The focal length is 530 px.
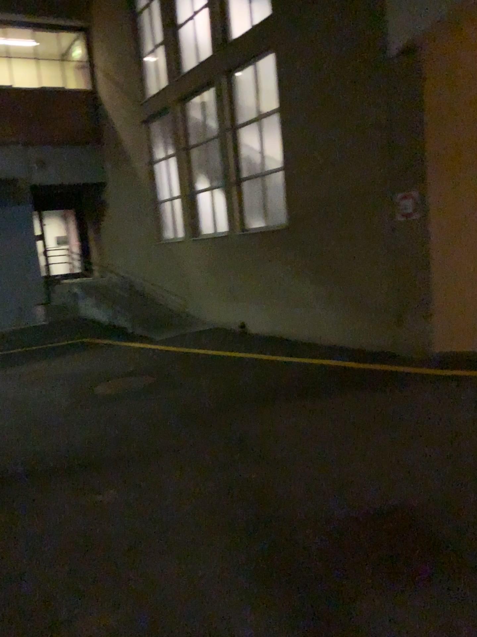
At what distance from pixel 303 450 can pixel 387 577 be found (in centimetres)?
158

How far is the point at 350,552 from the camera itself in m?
2.60

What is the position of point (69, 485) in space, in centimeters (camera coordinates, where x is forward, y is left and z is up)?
(377, 120, -124)

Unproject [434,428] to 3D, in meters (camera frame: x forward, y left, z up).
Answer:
(4.10, -1.54, -0.91)

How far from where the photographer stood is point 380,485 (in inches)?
129

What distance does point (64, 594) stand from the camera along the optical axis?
2480mm

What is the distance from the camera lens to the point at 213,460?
392 cm

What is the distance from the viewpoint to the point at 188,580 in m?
2.49

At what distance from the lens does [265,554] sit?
2.63m

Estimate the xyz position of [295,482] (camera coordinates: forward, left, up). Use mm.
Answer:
(3418, -379, -1112)

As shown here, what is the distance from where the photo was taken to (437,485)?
10.5 ft

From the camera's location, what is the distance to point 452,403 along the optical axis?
4.61 m

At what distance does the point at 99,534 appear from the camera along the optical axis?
3.01 meters

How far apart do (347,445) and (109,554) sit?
1.92 meters
